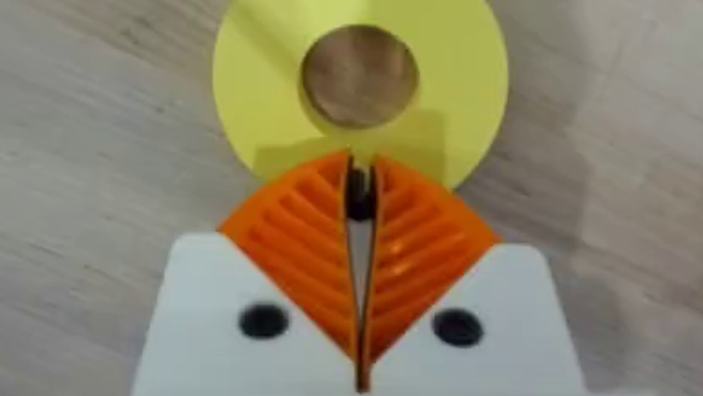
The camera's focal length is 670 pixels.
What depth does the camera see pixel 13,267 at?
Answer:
24.9cm
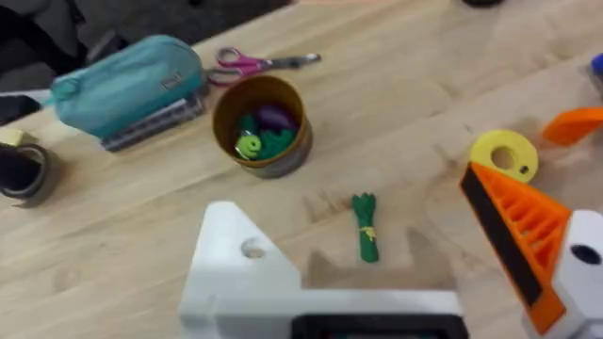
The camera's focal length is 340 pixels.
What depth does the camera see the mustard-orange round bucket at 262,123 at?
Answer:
57.4cm
